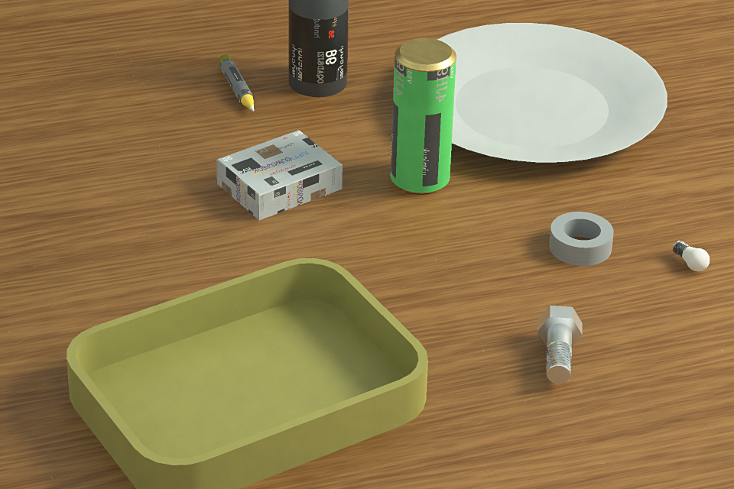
The estimated distance from the tray at [246, 377] to the roll of tape at [581, 247] is 32 cm.
The can at [423, 115] measures 5 cm across.
The real-world width of the roll of tape at [581, 247] is close to 5 cm.
